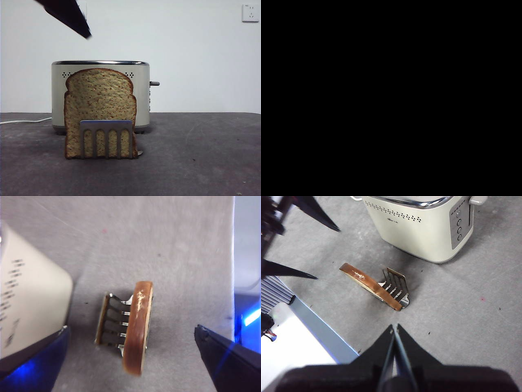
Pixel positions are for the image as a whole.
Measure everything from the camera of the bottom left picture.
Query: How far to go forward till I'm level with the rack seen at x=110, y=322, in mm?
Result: 181 mm in the pointing direction.
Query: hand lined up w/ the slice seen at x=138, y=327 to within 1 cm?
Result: no
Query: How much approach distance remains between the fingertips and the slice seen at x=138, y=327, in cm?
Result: It's 4.8 cm.
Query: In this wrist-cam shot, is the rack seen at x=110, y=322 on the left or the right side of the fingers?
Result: From what I can see, left.
